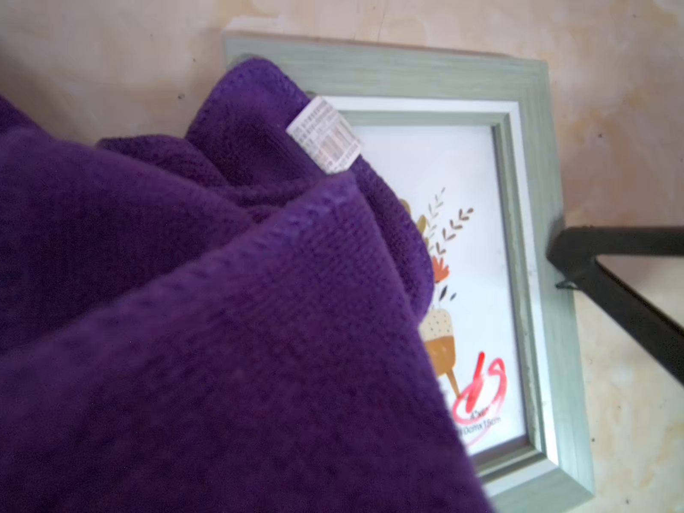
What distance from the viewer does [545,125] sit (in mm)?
152

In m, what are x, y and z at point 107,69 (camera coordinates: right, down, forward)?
(-0.084, -0.063, 0.101)

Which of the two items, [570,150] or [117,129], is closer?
[117,129]

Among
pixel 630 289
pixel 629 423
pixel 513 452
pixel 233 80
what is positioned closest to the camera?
pixel 233 80

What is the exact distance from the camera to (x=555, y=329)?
0.149 m

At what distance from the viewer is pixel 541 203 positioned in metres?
0.149

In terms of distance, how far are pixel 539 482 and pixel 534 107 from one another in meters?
0.179

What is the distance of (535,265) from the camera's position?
0.146 meters

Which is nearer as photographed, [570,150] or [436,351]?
[436,351]

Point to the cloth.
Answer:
(191, 311)

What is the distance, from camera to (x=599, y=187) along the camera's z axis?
0.165 metres

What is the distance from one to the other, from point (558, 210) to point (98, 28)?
214 millimetres

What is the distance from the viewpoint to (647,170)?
0.177m

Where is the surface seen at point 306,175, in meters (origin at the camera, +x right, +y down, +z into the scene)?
(-0.013, -0.027, 0.102)

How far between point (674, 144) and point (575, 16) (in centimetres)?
10.3

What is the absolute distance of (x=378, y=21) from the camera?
0.424 feet

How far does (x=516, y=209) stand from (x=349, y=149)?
0.308 ft

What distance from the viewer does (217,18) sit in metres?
0.111
